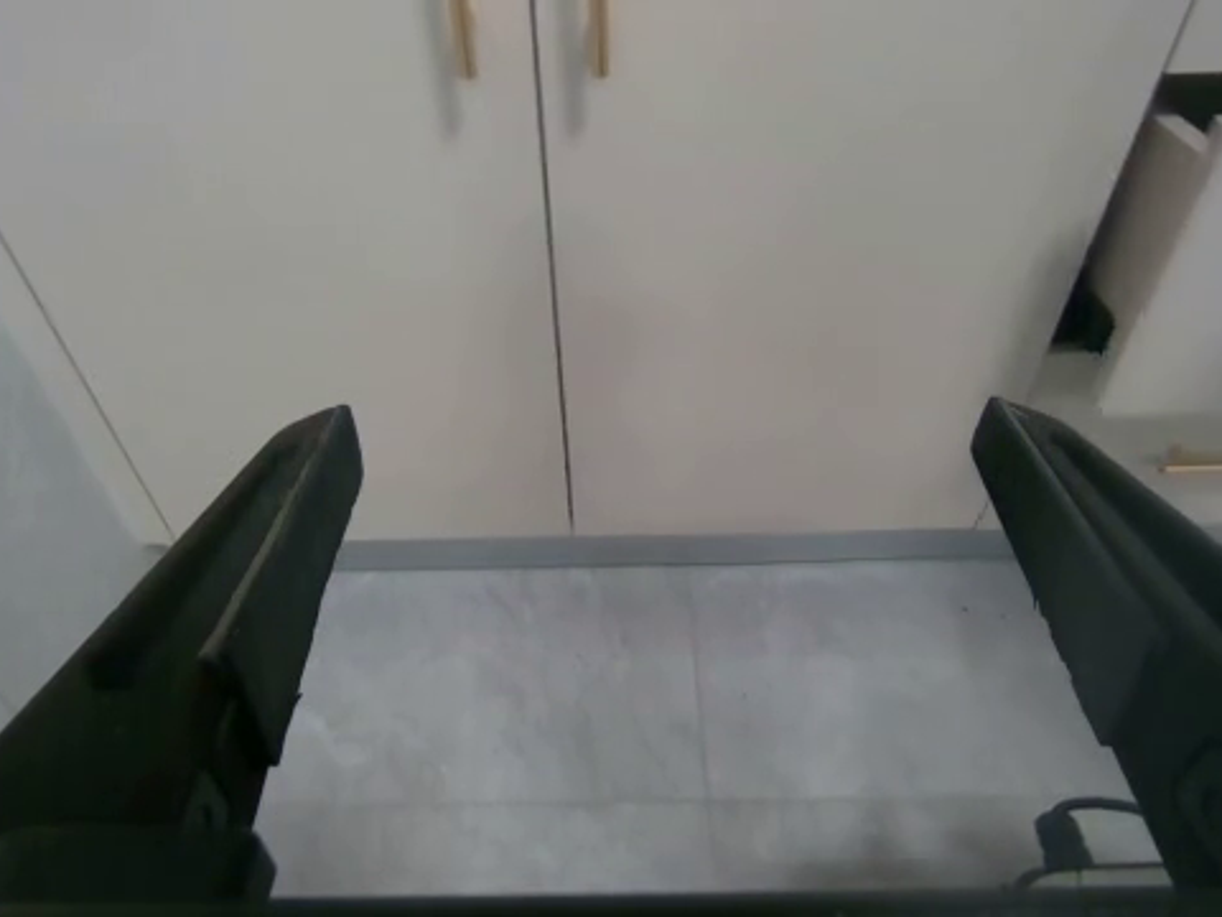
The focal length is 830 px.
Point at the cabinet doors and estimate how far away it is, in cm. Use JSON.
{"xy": [767, 255], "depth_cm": 63.4}
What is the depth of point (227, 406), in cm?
71.8
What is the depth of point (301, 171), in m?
0.57
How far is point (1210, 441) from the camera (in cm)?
80.0
